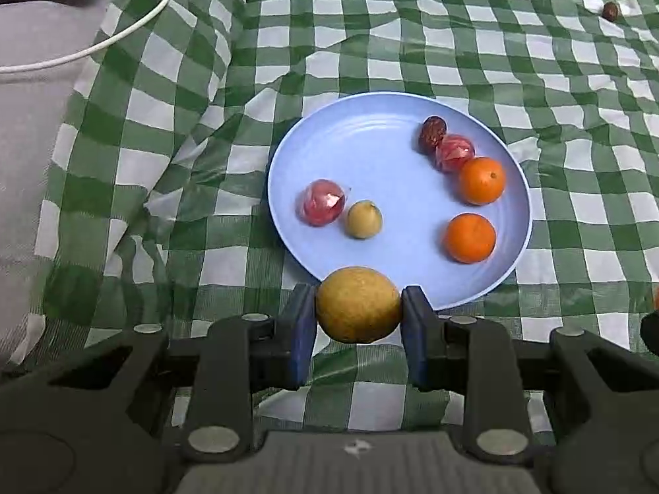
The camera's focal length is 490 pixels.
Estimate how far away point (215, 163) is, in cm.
38.0
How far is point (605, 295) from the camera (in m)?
0.34
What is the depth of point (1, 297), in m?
0.17
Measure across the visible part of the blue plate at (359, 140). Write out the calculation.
Real span ~ 19.9 cm
Edge pixels: (271, 163), (530, 228)
Apparent span = sqrt((530 - 271)**2 + (228 - 163)**2) = 267 px
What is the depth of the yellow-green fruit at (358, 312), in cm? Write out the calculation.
Real span ~ 2.3 cm
Edge pixels: (358, 266), (358, 342)
Apparent span = 342 - 266 = 76 px
Depth = focal length * real span / apparent span = 490 * 2.3 / 76 = 14.8 cm
